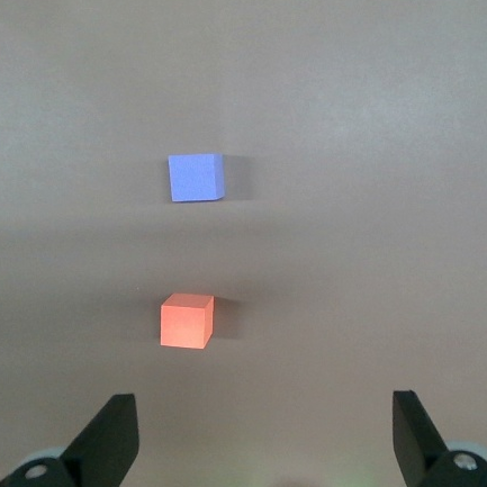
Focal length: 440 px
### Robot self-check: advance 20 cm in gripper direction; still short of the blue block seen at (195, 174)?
Yes.

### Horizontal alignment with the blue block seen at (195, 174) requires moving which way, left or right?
Left.

